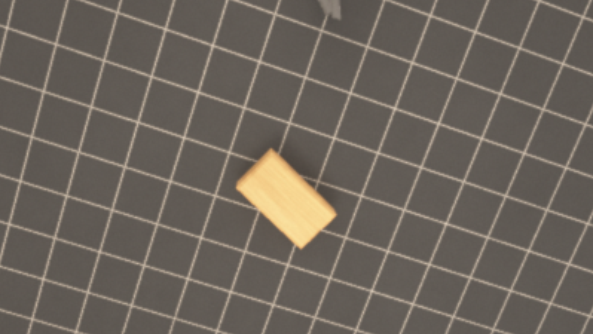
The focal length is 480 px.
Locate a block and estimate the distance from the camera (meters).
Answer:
[286, 198], 0.246 meters

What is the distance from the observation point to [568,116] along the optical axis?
0.864ft

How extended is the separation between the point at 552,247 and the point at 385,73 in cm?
13.8

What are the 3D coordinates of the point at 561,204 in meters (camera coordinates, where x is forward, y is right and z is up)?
(0.273, 0.146, -0.020)

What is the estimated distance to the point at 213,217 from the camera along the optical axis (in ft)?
0.857

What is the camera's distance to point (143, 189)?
0.255 metres

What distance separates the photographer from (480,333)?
28.6 centimetres

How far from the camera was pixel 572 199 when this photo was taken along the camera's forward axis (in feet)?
0.896

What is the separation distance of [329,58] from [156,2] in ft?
0.303

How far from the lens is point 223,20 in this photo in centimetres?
24.0

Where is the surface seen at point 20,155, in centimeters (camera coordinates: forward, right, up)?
(24.7, -14.7, 0.6)

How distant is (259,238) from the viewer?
26.5 centimetres

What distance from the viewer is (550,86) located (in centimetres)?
25.9
